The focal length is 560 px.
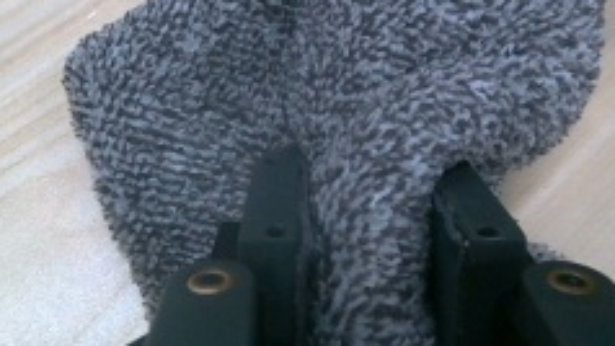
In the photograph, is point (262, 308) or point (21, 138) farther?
point (21, 138)

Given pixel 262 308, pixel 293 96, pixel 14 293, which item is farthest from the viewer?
pixel 14 293

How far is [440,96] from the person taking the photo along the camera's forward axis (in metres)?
0.08

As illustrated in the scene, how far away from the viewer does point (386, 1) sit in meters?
0.09

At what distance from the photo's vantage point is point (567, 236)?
128 mm

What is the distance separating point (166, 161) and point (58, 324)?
51 millimetres

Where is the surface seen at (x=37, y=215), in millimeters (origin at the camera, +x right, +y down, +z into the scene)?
(-58, 9, 121)

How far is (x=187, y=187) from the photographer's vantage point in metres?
0.09

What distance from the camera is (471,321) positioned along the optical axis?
70 mm

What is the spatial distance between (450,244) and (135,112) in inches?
2.11

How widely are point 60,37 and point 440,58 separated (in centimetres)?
9.4

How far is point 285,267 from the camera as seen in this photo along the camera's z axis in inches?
2.69

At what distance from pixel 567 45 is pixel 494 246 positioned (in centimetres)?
3.5

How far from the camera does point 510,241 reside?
0.219 feet

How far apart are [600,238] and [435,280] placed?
0.07 m

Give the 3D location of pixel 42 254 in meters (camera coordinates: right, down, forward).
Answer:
(-0.056, 0.017, 0.119)

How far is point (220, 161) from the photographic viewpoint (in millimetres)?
90

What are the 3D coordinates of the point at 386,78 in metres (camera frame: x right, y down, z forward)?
(0.012, -0.014, 0.083)

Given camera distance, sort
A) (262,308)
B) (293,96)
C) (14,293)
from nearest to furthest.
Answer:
(262,308)
(293,96)
(14,293)

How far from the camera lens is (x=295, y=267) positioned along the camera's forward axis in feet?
0.22

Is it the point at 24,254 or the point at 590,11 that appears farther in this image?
the point at 24,254

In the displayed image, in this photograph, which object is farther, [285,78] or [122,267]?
[122,267]

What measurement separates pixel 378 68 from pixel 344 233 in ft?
0.09
